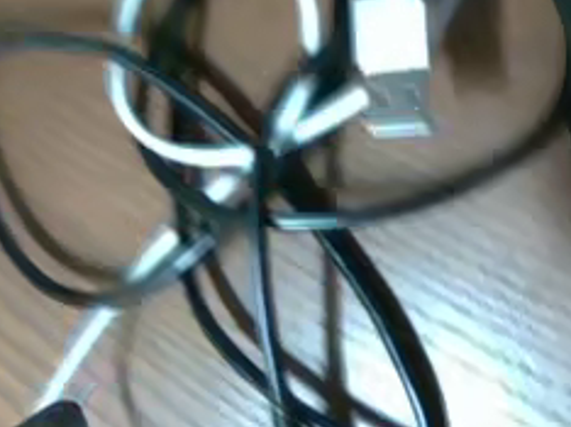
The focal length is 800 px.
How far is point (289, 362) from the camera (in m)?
0.192
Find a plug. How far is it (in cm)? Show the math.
Position in the image: (389, 10)
Edge pixels: (357, 67), (428, 61)
Apparent size = sqrt((428 - 357)^2 + (67 - 61)^2) = 71 px
Physical size: about 1.4 cm
Distance = focal length * physical size / apparent size = 800 * 1.4 / 71 = 15.8 cm
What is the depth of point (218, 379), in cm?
20.0
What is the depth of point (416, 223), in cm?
17.9
